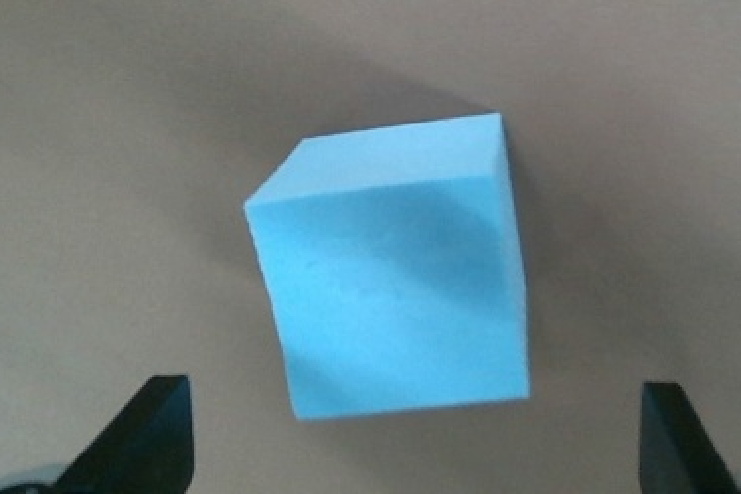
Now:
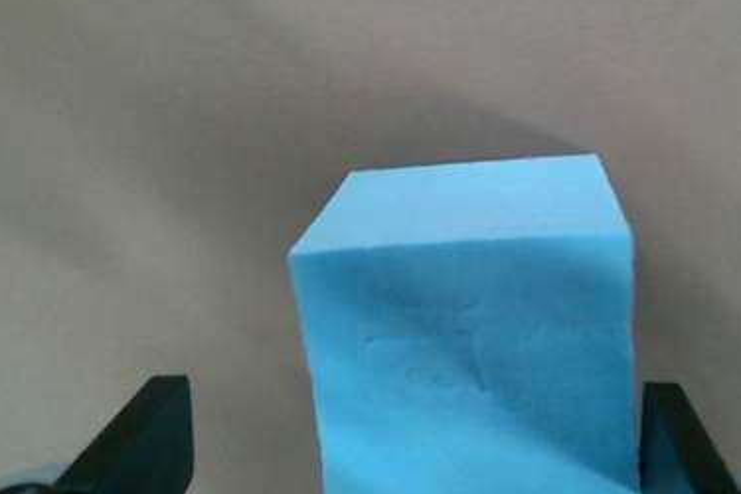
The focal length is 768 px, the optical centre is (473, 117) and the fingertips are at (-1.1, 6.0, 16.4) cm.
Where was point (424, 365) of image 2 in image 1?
[353, 282]
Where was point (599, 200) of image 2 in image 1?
[484, 150]
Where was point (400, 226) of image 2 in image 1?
[331, 178]
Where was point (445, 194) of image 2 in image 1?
[371, 152]
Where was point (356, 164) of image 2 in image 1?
[311, 126]
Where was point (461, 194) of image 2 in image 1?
[383, 152]
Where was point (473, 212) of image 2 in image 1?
[388, 164]
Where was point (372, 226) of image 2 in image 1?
[312, 179]
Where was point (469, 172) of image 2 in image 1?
[394, 134]
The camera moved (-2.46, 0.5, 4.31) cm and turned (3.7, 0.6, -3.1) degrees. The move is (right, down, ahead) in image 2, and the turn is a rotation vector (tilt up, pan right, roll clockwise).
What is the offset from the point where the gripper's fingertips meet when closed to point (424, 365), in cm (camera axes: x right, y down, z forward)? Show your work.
Match in image 1: (353, 282)
Lens distortion: small
Without the rotation = (353, 282) rotated by (-3.7, -0.6, 3.1) degrees = (333, 328)
Parallax in x = 333 - 424 = -91 px
Pixels from centre = 333 - 473 = -140 px
Depth = (focal length * move right - pixels from centre * move ahead) / parallax = (768 * (-2.46) - (-140) * 4.31) / (-91) = (-1889.28 - (-603.4)) / (-91) = -1285.88 / (-91) = 14.1 cm
Right of the camera = (x - centre x) * depth / focal length = (424 - 473) * 14.1 / 768 = -0.9 cm
Down from the camera = (y - centre y) * depth / focal length = (365 - 117) * 14.1 / 768 = 4.6 cm
From the fingertips = (right, down, depth) - fingertips = (-0.9, 4.6, 14.1) - (-1.1, 6.0, 16.4) = (0.2, -1.4, -2.3) cm
Between the fingers? maybe
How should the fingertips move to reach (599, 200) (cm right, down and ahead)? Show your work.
Match in image 1: (484, 150)
Lens distortion: small
Without the rotation = (484, 150) rotated by (-3.7, -0.6, 3.1) degrees = (473, 200)
Parallax in x = 473 - 599 = -126 px
Pixels from centre = 473 - 473 = 0 px
Depth = (focal length * move right - pixels from centre * move ahead) / parallax = (768 * (-2.46) - 0 * 4.31) / (-126) = (-1889.28 - 0) / (-126) = -1889.28 / (-126) = 15.0 cm
Right of the camera = (x - centre x) * depth / focal length = (599 - 473) * 15.0 / 768 = 2.5 cm
Down from the camera = (y - centre y) * depth / focal length = (200 - 117) * 15.0 / 768 = 1.6 cm
From the fingertips = (right, down, depth) - fingertips = (2.5, 1.6, 15.0) - (-1.1, 6.0, 16.4) = (3.6, -4.4, -1.4) cm
Between the fingers? no
